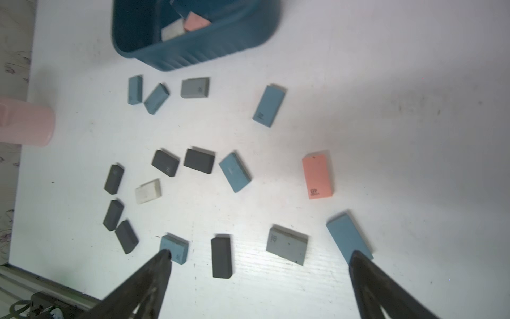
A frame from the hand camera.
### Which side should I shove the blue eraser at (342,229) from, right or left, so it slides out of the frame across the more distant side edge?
right

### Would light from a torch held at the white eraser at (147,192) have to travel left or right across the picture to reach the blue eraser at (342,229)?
right

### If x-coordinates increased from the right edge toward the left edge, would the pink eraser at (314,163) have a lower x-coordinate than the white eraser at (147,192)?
yes

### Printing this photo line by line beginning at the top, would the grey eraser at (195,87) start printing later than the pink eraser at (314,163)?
no

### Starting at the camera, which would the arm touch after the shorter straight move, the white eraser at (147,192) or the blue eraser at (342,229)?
the blue eraser

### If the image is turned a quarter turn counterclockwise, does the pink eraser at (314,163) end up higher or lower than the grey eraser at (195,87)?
higher

